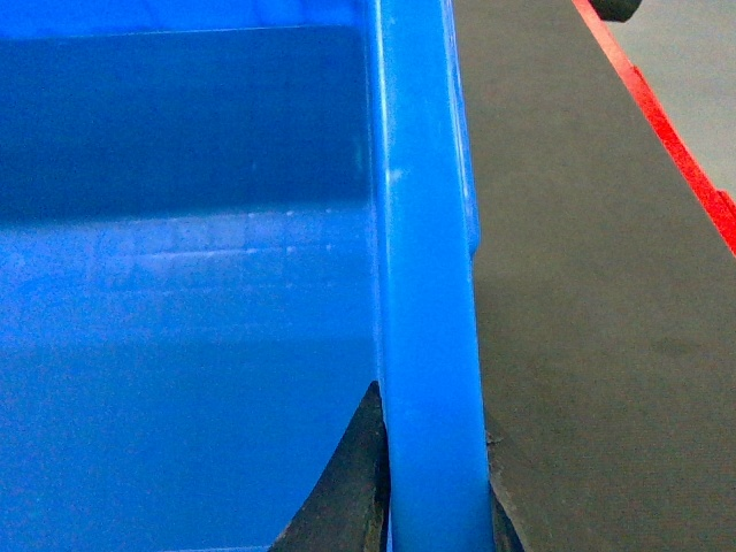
Input: Say how far pixel (324, 32) is from pixel (154, 207). Answer in centimeters.
Output: around 13.7 cm
Input: How far off is pixel (22, 198) from whoever took this picture, in centimeters?
Output: around 26.7 cm
Input: Estimate the distance from the camera to pixel (154, 207). Answer in centimeters.
Output: around 26.1 cm
Input: Is the distance from the camera to pixel (27, 291) smaller than the distance from the camera to pixel (139, 488)?
Output: nope
Input: From where this photo was taken, how far away is pixel (703, 211), in centimeters?
Output: around 49.0 cm
Input: How far away from the viewer does pixel (44, 176) sit, in centimeters?
Output: around 26.8 cm
Input: what is distance of pixel (324, 32) to the camera
Answer in centimeters.
Output: around 25.4 cm
